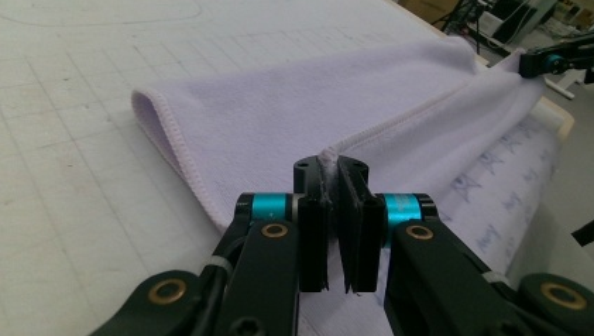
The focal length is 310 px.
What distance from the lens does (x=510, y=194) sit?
0.744ft

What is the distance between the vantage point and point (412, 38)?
1.318 feet

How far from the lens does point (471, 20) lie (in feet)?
8.685

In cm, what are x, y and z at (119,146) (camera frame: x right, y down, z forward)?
(-8.8, -1.1, 15.2)

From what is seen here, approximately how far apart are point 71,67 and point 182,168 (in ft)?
0.355

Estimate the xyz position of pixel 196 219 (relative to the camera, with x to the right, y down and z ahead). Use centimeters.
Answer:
(-4.4, 2.3, 13.6)

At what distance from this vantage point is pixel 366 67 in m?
0.274

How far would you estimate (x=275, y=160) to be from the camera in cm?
17.4

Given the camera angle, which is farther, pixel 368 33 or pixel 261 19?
pixel 368 33

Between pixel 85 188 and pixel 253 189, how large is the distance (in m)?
0.073

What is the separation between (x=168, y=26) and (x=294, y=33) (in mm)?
117

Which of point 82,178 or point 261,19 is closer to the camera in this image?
point 82,178

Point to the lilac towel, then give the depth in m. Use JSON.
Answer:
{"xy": [281, 117], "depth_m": 0.197}

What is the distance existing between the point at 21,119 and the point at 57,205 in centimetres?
5.5

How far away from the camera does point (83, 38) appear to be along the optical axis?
198 mm

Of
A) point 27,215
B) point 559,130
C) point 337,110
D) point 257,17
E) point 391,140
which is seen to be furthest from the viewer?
point 559,130

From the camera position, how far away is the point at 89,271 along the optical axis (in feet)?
0.366

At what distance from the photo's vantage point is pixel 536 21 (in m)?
2.737
